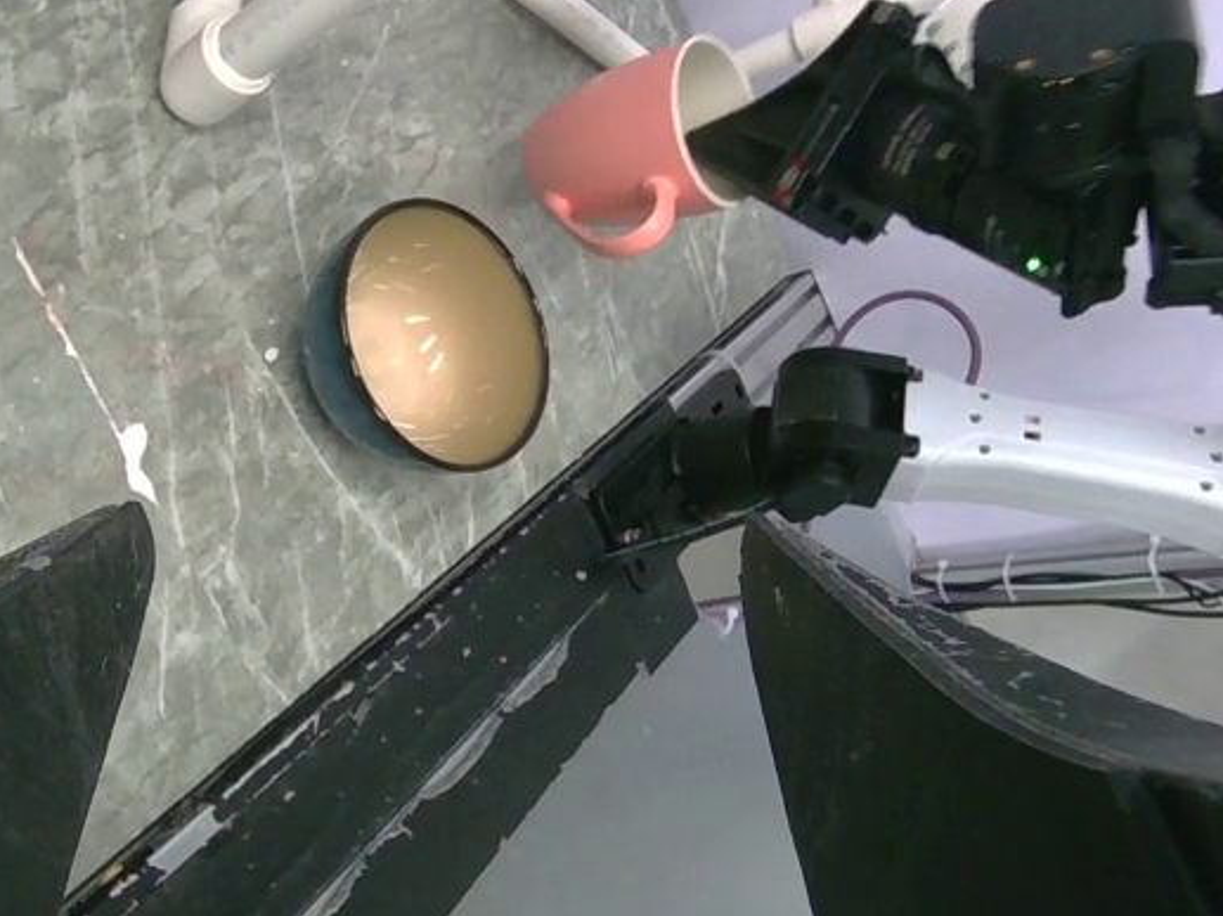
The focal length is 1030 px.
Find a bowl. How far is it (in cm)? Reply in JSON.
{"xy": [438, 332], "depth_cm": 51.7}
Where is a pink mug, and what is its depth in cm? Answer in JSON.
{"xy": [632, 147], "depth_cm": 48.3}
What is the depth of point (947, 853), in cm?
8.2
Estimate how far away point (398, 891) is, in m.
0.443
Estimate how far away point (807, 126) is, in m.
0.459
